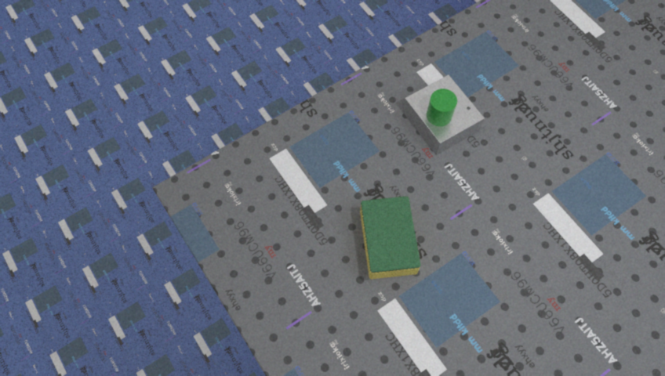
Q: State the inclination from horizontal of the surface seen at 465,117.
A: 0 degrees.
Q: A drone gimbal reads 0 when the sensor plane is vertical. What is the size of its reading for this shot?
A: 66 degrees.
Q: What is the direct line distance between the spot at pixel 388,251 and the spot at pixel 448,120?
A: 21.6 cm.
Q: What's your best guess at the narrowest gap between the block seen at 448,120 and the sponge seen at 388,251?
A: 9.7 cm.
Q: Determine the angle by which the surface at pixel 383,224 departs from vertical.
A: 90 degrees.
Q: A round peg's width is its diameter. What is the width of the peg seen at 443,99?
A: 3.9 cm.
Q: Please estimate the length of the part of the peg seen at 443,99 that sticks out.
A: 4.2 cm.
